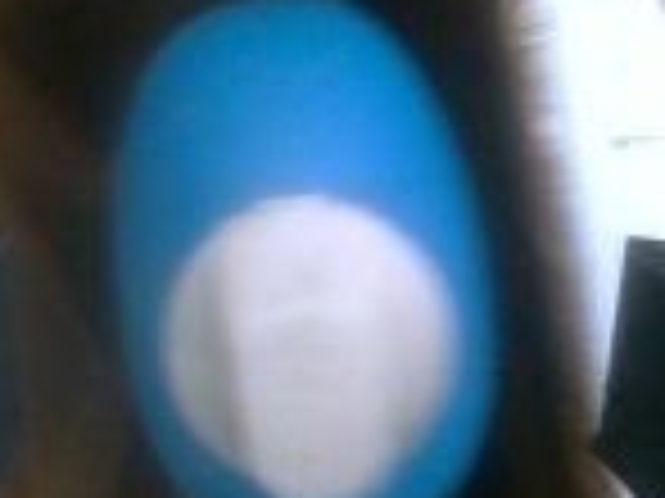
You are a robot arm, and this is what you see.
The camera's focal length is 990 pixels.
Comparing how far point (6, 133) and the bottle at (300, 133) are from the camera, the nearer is the bottle at (300, 133).
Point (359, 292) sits 15.8 centimetres from the camera.
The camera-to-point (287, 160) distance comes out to 16.1 centimetres.
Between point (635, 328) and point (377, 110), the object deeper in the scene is point (377, 110).
